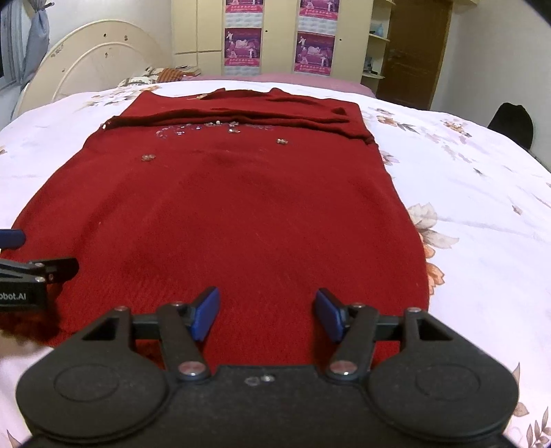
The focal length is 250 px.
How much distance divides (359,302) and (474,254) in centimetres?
15.7

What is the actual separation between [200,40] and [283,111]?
2.711 m

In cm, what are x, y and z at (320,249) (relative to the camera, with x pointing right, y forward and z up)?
(3.9, 18.6, -1.2)

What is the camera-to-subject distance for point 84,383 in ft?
0.138

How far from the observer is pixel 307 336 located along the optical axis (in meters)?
0.139

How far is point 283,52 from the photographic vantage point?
222.9 centimetres

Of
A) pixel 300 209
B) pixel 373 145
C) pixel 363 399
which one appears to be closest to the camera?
pixel 363 399

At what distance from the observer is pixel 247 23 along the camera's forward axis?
200.5 cm

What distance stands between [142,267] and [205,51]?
2965 mm

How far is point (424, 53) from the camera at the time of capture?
88.00 inches

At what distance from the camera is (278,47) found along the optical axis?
2.188 m

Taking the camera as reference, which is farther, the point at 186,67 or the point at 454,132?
the point at 186,67

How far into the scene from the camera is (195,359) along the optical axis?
0.061 m

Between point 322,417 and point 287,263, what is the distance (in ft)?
0.442

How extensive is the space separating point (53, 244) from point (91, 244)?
0.046 m

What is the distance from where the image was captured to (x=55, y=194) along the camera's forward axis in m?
0.217

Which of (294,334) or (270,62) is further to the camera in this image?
(270,62)

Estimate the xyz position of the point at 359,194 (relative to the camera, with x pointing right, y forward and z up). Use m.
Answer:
(0.091, 0.240, 0.039)

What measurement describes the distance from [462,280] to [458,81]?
141.06 inches

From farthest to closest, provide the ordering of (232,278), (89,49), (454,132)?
(89,49)
(454,132)
(232,278)

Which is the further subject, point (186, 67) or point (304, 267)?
point (186, 67)

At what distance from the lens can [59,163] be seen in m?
0.288

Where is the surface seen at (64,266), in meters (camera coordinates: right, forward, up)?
(-0.148, 0.142, -0.024)
